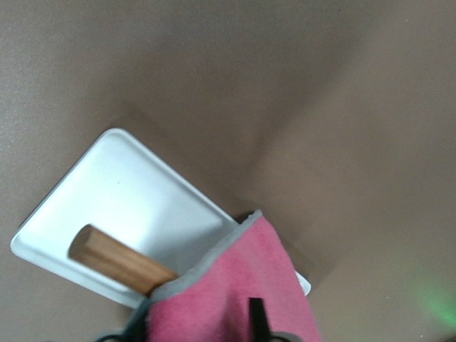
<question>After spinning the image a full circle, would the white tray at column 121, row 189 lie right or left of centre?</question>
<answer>left</answer>
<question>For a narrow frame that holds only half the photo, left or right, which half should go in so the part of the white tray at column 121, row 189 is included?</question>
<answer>left</answer>
